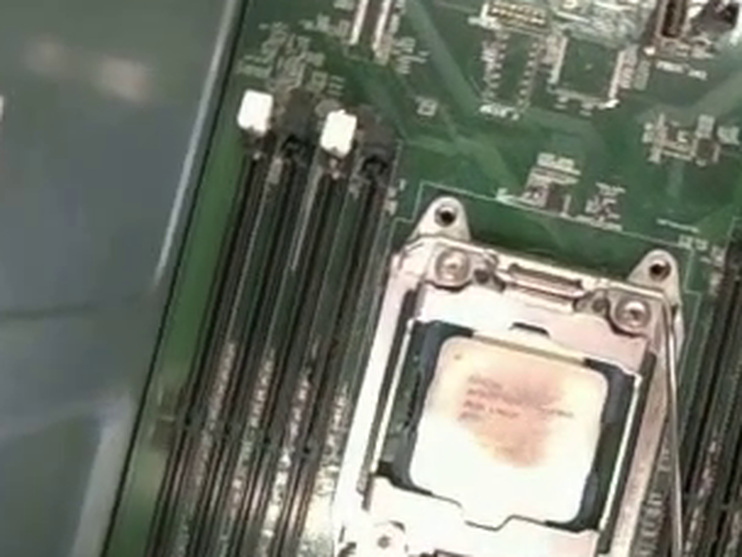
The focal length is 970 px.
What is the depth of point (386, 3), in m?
0.248
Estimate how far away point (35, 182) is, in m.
0.163
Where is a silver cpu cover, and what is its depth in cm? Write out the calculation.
Location: (513, 396)
Opposite edges: (363, 386), (657, 457)
Span in the image = √((657 - 363)² + (457 - 386)²) = 302 px
Real span ≈ 7.6 cm
Depth = focal length × real span / span in the image = 970 × 7.6 / 302 = 24.4 cm
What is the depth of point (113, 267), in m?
0.209
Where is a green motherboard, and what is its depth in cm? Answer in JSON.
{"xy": [616, 74], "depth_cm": 24.8}
